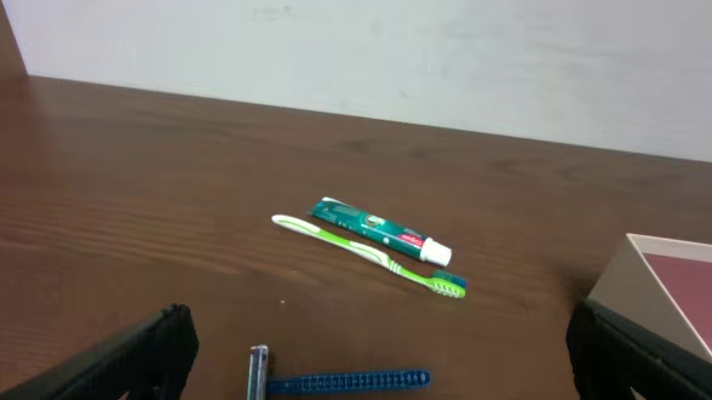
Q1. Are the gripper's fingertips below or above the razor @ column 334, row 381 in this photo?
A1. Above

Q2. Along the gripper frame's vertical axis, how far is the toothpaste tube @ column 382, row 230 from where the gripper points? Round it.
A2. 5 in down

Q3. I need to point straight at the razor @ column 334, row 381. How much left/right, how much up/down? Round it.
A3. 1 in to the left / 6 in down

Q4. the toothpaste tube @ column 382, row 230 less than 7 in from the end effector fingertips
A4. No

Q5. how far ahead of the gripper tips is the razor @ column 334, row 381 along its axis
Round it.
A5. 4 in

